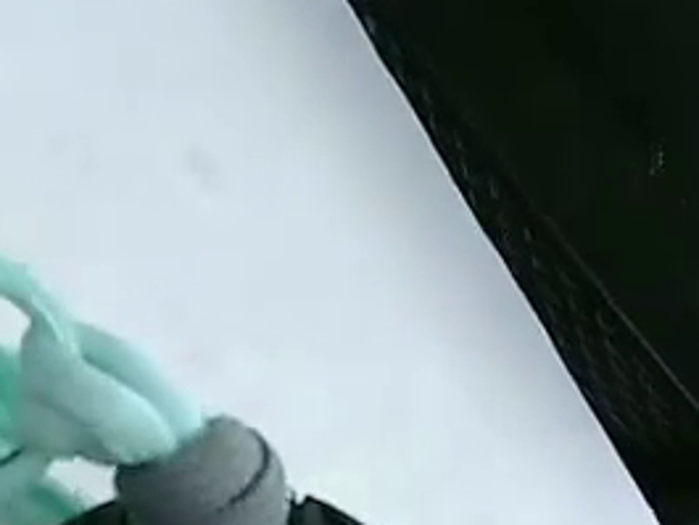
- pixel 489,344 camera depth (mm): 482
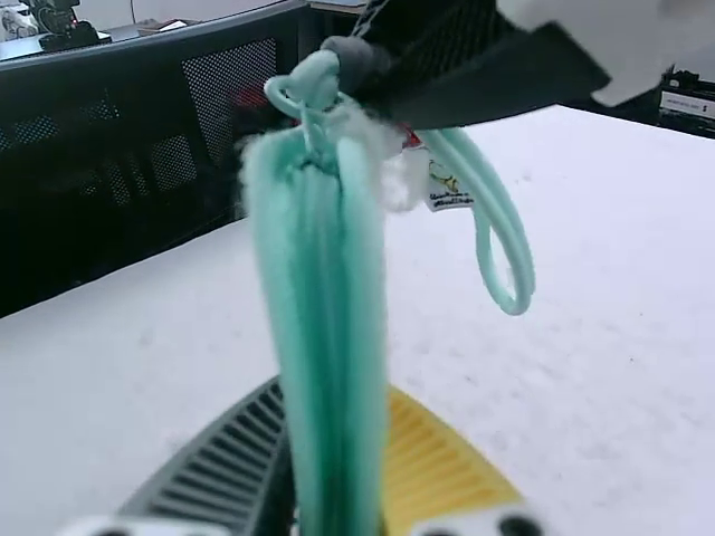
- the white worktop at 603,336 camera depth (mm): 348
